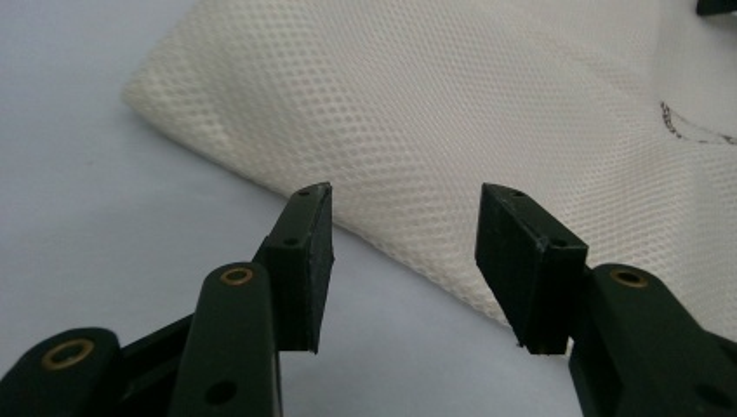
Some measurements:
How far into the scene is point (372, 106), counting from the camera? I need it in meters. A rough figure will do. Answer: ~0.18 meters
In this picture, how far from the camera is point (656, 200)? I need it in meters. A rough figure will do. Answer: ~0.22 meters
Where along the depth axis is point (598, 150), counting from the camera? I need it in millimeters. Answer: ~236 millimeters
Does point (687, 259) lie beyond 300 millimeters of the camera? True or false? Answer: False
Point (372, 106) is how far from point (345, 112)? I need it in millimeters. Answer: ~18 millimeters
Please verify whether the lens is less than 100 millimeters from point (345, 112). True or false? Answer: False
